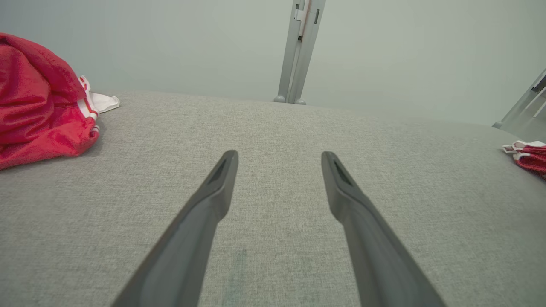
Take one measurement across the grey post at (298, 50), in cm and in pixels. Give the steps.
Real size ≈ 8.0 cm
Edges: (285, 48), (312, 53)
Size in pixels = √((312 − 285)² + (53 − 48)²) = 27 px
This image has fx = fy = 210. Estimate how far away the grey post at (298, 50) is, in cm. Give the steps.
Distance from the camera = focal length × real size ÷ size in pixels = 210 × 8.0 ÷ 27 = 62.2 cm
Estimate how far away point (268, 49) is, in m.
0.612
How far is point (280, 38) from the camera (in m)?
0.598
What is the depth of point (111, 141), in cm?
22.9
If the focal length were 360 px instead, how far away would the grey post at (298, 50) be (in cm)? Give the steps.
Distance from the camera = focal length × real size ÷ size in pixels = 360 × 8.0 ÷ 27 = 106.7 cm
